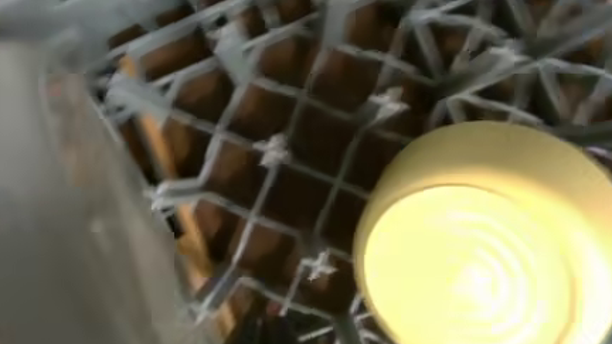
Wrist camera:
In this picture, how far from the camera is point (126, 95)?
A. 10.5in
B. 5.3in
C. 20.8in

A.

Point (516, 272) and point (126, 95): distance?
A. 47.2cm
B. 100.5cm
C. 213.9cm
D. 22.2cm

D.

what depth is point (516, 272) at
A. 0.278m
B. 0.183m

B.

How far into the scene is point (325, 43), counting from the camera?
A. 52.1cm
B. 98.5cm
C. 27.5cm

C.

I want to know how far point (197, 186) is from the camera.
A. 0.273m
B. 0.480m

A.

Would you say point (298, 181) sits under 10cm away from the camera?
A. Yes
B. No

B.

